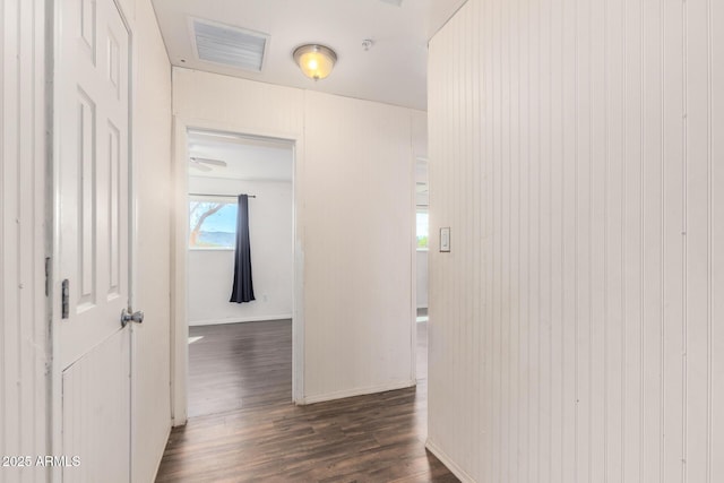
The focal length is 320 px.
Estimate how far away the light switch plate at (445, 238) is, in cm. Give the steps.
Edges: (445, 227), (445, 252)
Actual size ≈ 15.1 cm
Size in pixels = 252 - 227 = 25 px
Depth = focal length * actual size / size in pixels = 320 * 15.1 / 25 = 193.3 cm
